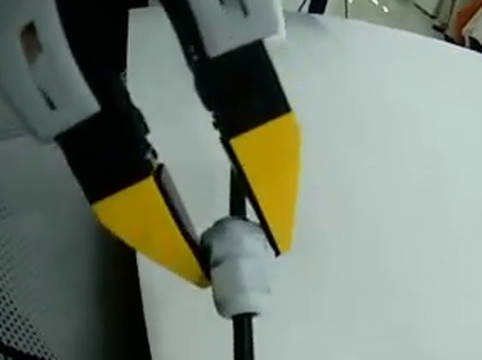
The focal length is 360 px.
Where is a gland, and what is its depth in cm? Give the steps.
Location: (235, 264)
Edges: (229, 215), (251, 316)
Apparent size = sqrt((251 - 229)**2 + (316 - 215)**2) = 103 px
Real size ~ 3.2 cm
Distance from the camera = focal length * real size / apparent size = 360 * 3.2 / 103 = 11.2 cm
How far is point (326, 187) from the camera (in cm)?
30.4
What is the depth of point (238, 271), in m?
0.10
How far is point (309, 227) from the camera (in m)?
0.28
